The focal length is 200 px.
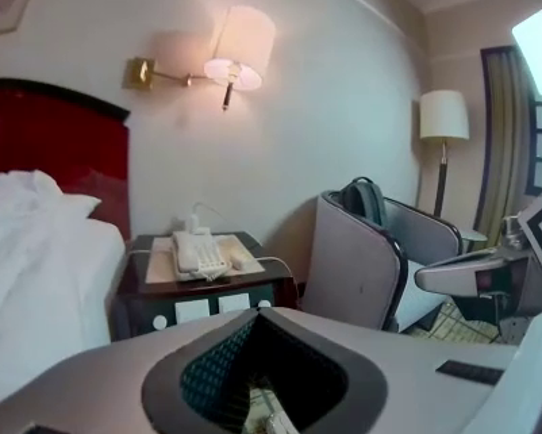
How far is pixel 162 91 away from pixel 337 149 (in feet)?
3.252

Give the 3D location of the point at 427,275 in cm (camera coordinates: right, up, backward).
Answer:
(17.4, -6.6, -19.6)

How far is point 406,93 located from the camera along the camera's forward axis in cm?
142.4

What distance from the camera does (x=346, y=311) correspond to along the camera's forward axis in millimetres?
832

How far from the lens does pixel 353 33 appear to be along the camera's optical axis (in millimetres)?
1040

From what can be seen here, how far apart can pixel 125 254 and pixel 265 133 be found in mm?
827

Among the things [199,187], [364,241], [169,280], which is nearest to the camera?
[169,280]

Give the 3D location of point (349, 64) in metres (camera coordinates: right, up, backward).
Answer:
(0.523, 0.974, -1.080)

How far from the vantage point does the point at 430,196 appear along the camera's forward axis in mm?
1808

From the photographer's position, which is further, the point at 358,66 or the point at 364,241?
the point at 358,66

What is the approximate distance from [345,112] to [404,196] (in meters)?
1.042

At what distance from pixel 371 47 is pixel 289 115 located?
0.961 metres

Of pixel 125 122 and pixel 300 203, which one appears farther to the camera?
pixel 300 203

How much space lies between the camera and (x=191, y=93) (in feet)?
2.440

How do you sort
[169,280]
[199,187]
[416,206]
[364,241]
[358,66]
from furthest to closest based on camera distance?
[416,206] → [358,66] → [199,187] → [364,241] → [169,280]

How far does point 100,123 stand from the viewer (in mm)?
592

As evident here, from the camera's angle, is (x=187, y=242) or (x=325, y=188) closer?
(x=187, y=242)

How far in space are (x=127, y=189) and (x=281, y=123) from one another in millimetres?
785

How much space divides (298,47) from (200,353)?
1.291m

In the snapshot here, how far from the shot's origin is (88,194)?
0.631 m

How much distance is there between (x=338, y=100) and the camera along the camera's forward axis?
1.104m

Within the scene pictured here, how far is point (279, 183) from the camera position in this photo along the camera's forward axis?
1052 mm

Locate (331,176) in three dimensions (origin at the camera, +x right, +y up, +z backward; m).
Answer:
(0.373, 0.245, -1.210)
